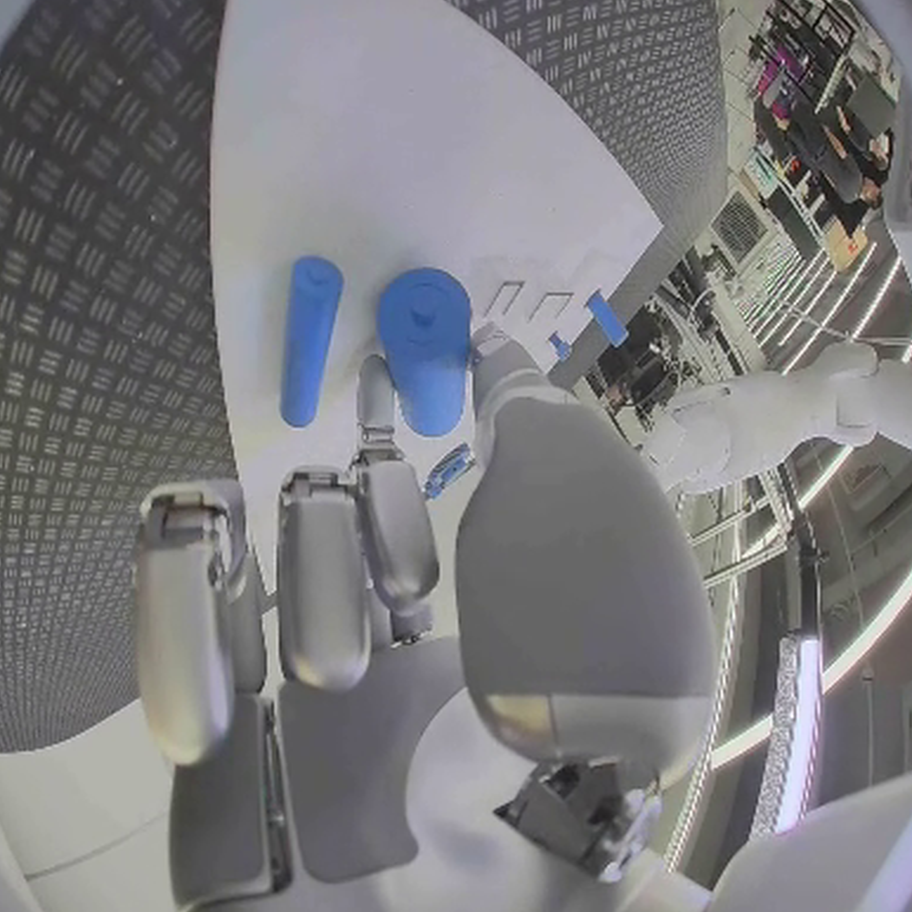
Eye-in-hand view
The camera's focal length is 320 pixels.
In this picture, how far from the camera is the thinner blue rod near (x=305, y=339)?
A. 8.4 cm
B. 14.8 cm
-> A.
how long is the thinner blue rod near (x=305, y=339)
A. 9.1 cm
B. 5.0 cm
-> B.
